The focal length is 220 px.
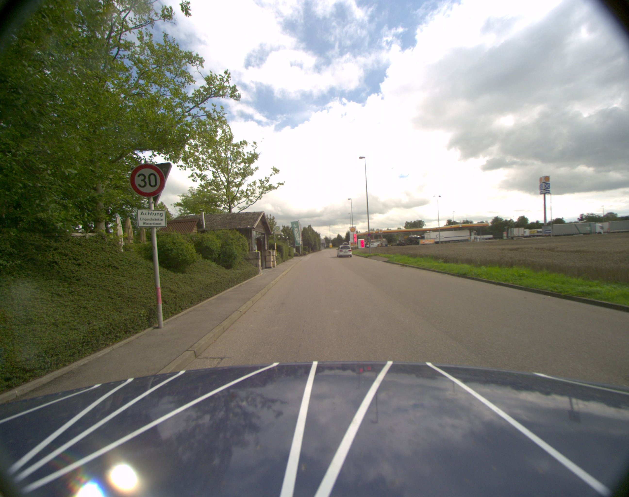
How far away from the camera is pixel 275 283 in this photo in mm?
9925

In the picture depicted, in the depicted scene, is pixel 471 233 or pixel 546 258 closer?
pixel 546 258

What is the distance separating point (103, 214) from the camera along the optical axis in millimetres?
5042

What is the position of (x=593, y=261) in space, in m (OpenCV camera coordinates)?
(10.12, 0.37, 8.03)

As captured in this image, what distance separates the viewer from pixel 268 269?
52.4ft

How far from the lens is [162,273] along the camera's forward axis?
19.4ft

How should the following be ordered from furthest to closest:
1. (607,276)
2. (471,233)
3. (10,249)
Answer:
(471,233), (607,276), (10,249)

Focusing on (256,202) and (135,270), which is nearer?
(135,270)

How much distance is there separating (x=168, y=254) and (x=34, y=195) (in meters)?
3.06

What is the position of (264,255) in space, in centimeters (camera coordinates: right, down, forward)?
(-371, 30, 1606)

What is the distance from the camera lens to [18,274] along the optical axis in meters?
3.43

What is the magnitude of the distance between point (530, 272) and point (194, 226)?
12.9 meters

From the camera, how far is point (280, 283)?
10.5m

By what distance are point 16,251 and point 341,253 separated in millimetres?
26169

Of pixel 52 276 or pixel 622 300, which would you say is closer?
pixel 52 276

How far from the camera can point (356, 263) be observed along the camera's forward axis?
19630mm

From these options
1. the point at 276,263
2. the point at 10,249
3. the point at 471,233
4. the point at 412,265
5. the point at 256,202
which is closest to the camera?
the point at 10,249

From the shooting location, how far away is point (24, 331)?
269cm

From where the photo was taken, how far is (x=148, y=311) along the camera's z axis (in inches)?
162

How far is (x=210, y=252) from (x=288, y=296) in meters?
3.27

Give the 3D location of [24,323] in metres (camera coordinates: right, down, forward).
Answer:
(-3.69, 0.92, 2.80)

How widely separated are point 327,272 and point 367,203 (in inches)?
620

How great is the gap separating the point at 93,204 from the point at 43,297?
2.46 m
